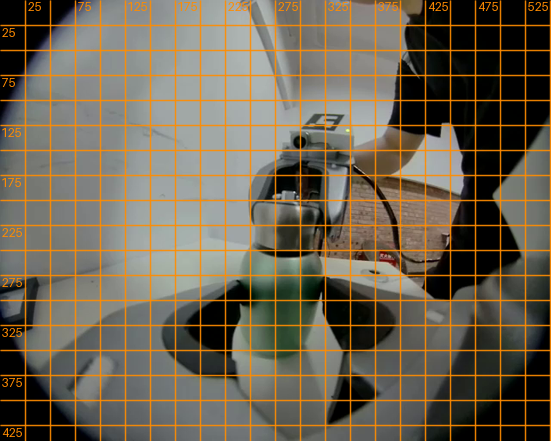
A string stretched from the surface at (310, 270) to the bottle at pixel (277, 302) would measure 4 centimeters.
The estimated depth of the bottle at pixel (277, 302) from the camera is 9 centimeters.
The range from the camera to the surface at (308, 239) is 10 centimeters.
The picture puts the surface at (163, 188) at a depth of 25 centimeters.
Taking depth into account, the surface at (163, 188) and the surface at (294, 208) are 34 centimeters apart.
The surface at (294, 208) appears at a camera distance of 9 centimeters.
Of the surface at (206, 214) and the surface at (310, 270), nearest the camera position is the surface at (310, 270).
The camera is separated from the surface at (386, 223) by 142 centimeters.
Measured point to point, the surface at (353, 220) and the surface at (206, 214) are 166 centimeters apart.
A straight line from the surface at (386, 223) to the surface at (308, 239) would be 196 centimeters long.
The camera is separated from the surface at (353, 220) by 153 centimeters.
